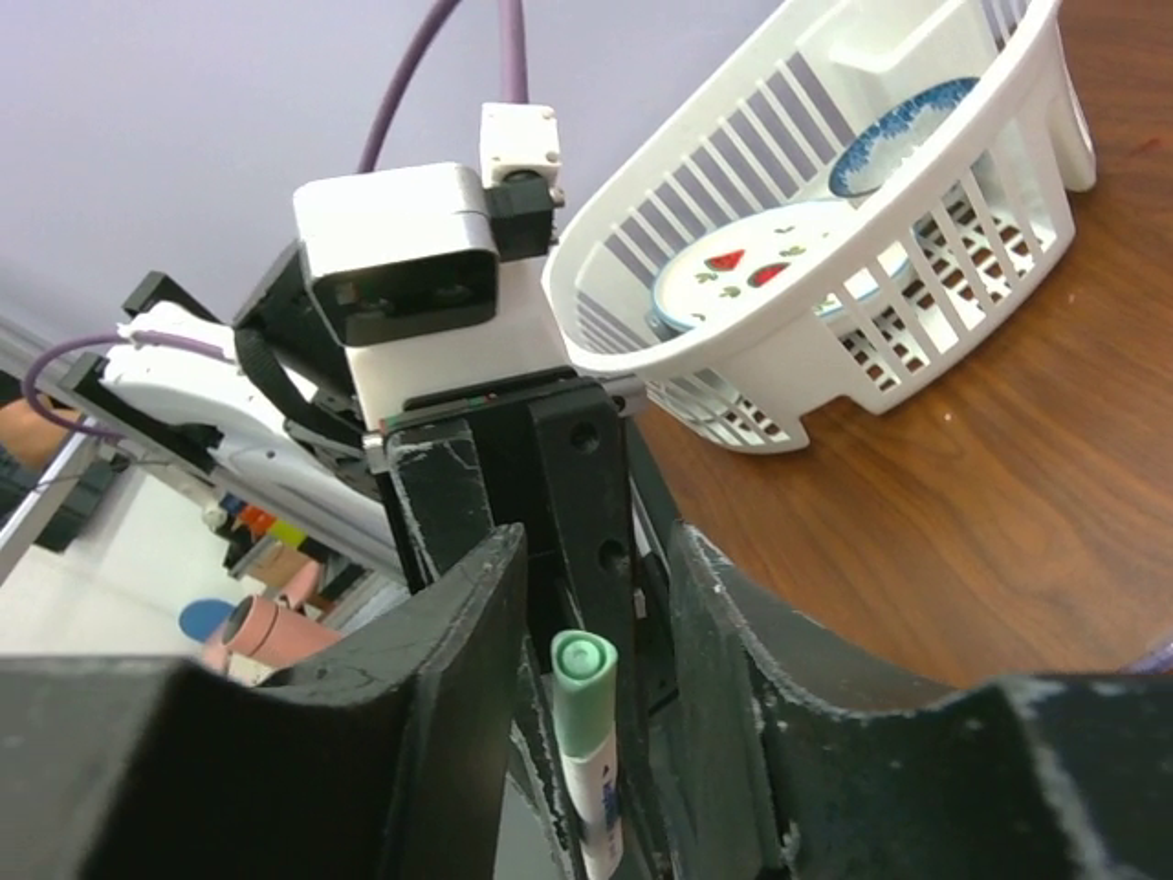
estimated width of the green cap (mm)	11
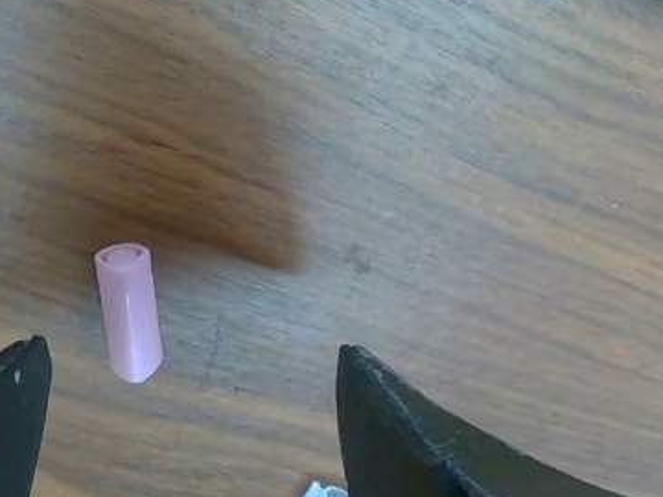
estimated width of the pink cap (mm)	12
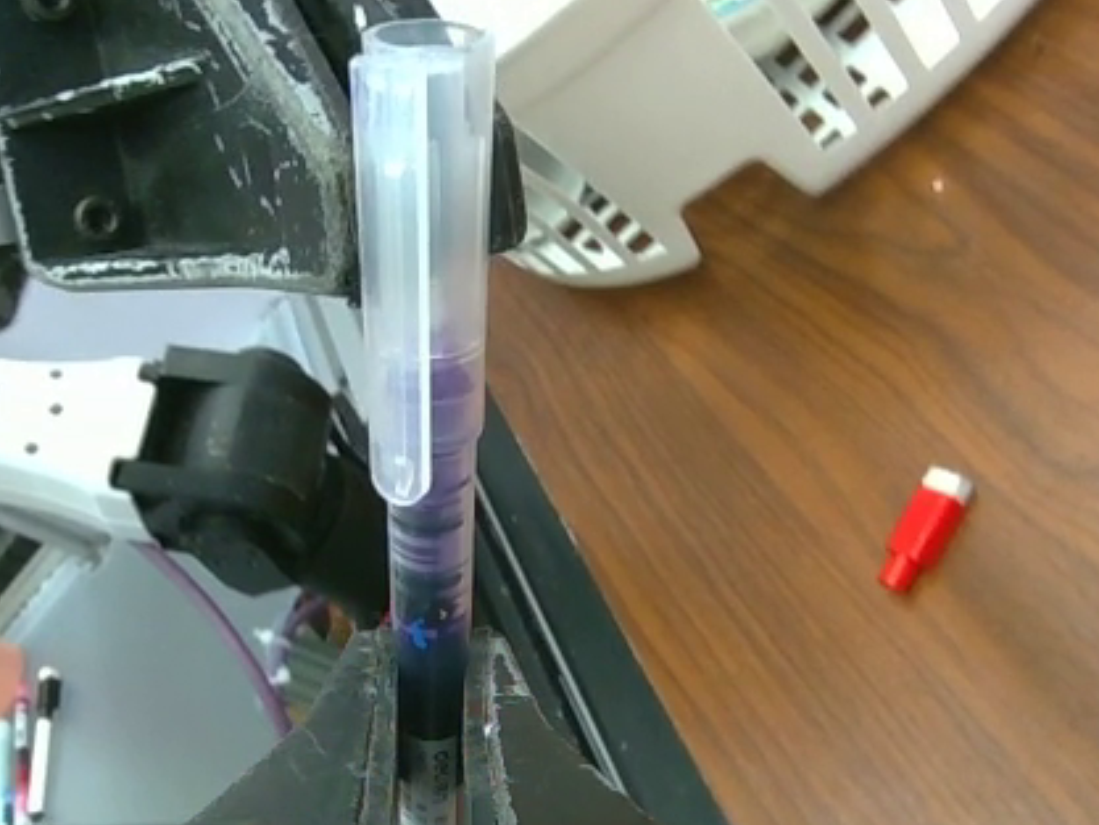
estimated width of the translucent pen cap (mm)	11
